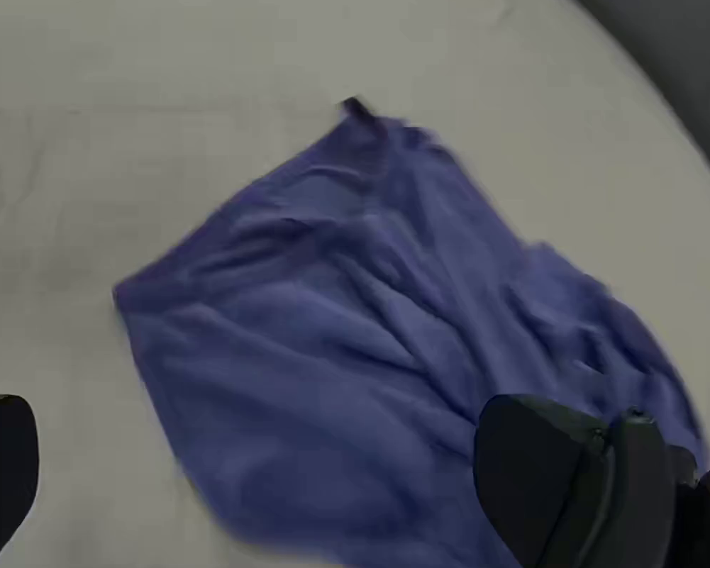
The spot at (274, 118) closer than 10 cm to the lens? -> no
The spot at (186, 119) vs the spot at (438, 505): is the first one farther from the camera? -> yes
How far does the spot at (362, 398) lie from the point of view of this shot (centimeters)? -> approx. 20.1 cm
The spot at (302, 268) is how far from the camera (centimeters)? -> approx. 21.3 cm
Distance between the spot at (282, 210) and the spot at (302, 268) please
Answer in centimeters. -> approx. 3.5 cm
